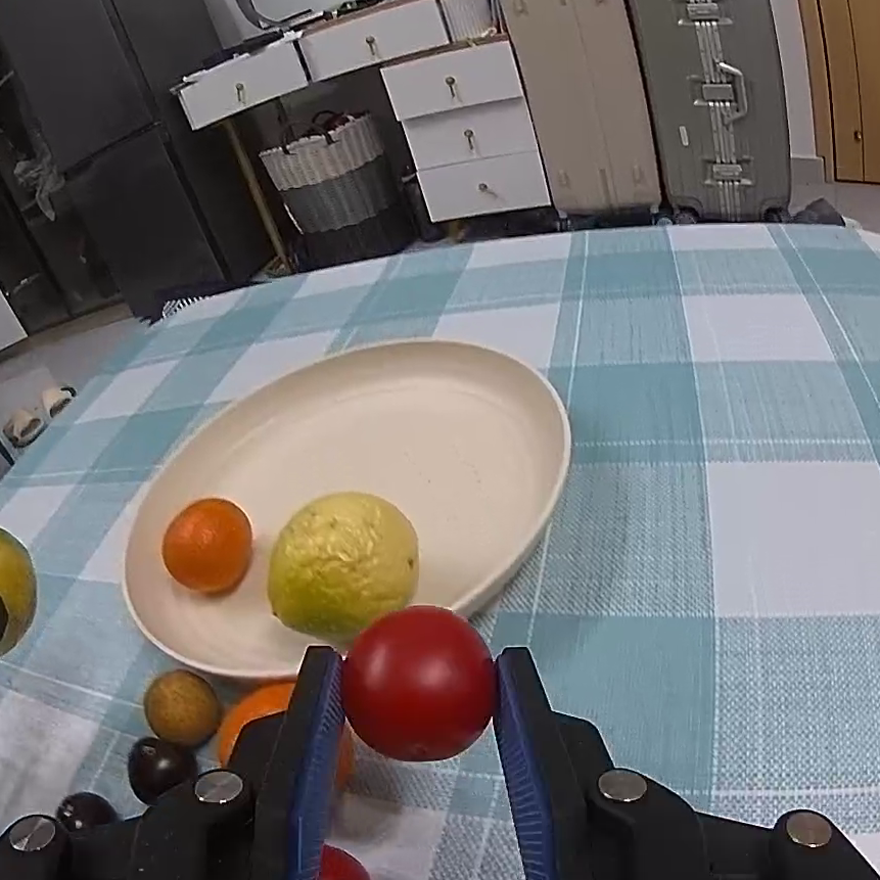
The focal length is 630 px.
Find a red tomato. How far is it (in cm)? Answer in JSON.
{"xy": [417, 678], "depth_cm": 10.8}
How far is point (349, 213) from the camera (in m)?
1.66
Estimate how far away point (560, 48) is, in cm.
117.3
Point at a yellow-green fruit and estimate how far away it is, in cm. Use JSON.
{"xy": [343, 567], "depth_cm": 18.8}
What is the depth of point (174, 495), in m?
0.29
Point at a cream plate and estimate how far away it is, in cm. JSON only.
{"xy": [446, 429], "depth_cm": 28.6}
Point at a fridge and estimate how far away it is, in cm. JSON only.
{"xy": [105, 22], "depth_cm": 128.5}
